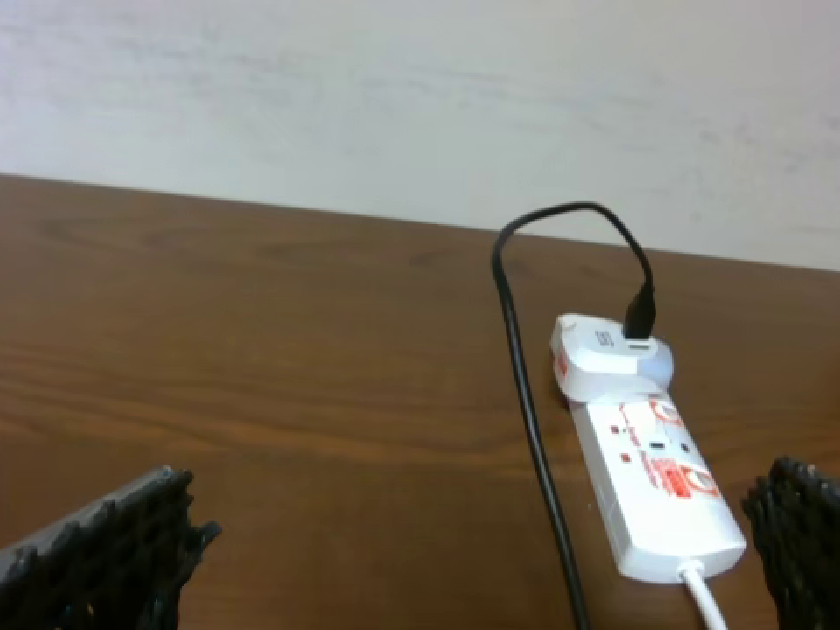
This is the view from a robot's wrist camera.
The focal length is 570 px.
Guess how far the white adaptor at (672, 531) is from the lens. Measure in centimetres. 27.3 cm or so.
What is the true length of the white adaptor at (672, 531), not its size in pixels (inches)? around 6.1 in
